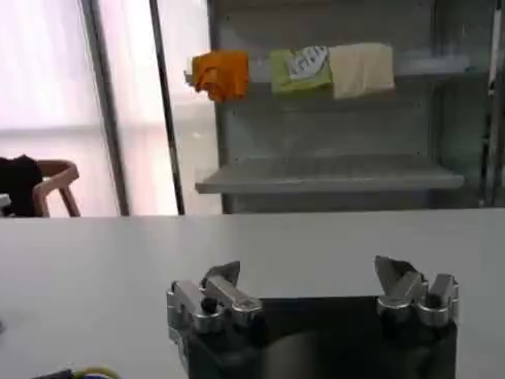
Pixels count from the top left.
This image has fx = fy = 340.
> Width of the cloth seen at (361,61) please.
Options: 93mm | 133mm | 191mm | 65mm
191mm
